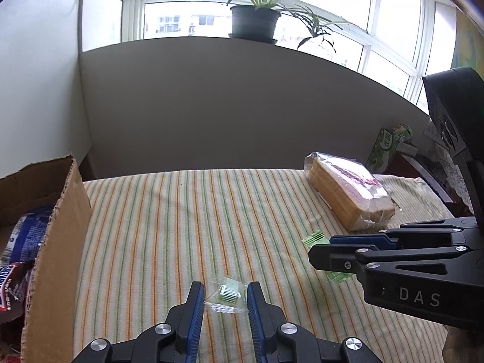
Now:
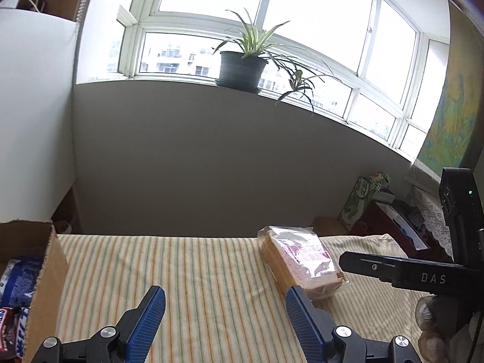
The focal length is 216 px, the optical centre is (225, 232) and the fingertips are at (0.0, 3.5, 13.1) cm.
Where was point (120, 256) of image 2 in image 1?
[154, 190]
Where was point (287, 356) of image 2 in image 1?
[359, 287]
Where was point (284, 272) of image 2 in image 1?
[340, 196]
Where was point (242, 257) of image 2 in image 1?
[291, 185]
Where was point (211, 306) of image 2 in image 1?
[269, 233]
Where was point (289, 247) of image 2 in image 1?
[341, 171]
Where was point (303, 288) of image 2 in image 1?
[364, 210]
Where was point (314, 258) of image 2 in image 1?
[367, 183]
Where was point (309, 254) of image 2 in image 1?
[361, 179]
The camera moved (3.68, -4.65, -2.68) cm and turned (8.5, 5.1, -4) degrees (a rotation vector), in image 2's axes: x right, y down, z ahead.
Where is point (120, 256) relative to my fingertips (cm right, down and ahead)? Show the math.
Same point in image 1: (154, 190)
Lens distortion: too large to triangulate
Depth ≈ 24.0 cm
Right of the camera ≈ -12.9 cm
Down from the camera ≈ 2.9 cm
Offset = (right, down, depth) - fingertips = (-12.9, 2.9, 24.0) - (0.0, 3.5, 13.1) = (-12.9, -0.6, 10.9) cm
Would the fingertips close on that exact spot? no
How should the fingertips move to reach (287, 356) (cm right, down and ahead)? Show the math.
Same point in image 1: (359, 287)
Lens distortion: too large to triangulate
Depth ≈ 19.0 cm
Right of the camera ≈ 6.4 cm
Down from the camera ≈ 12.7 cm
Offset = (right, down, depth) - fingertips = (6.4, 12.7, 19.0) - (0.0, 3.5, 13.1) = (6.4, 9.2, 5.9) cm
Would the fingertips close on that exact spot? no
